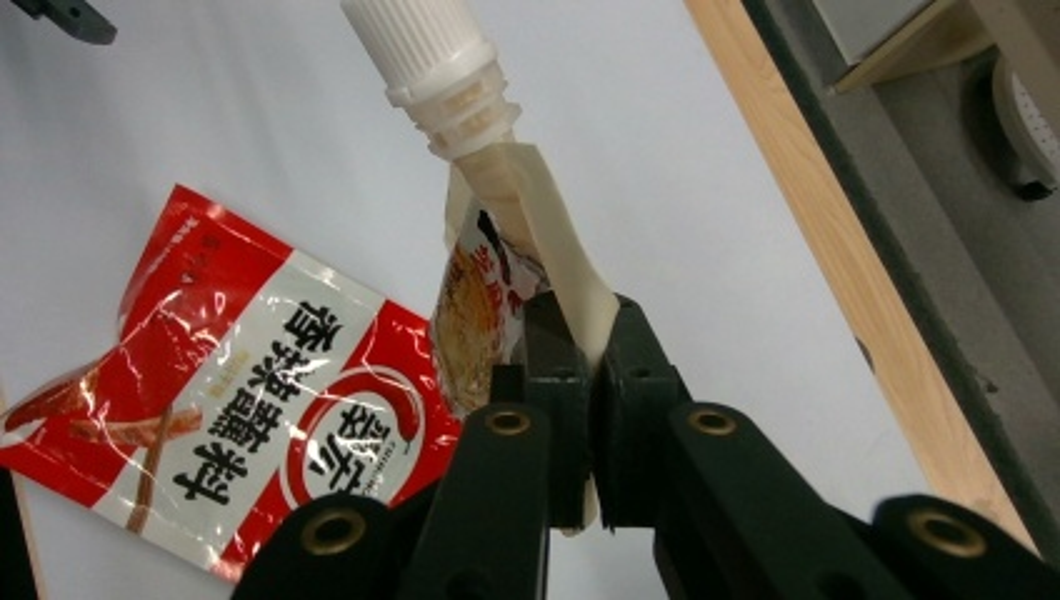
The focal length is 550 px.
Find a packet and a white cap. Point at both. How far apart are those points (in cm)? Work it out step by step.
Packet: pixel (258, 406), depth ≈ 27.5 cm
White cap: pixel (426, 43), depth ≈ 8.4 cm
Offset across the image ≈ 15.4 cm
Depth offset = 27.5 - 8.4 = 19.1 cm
Straight-line distance = sqrt(offset across the image^2 + depth offset^2) = sqrt(15.4^2 + 19.1^2) = 24.5 cm
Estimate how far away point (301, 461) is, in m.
0.273
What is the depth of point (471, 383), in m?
0.162
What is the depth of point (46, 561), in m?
0.240
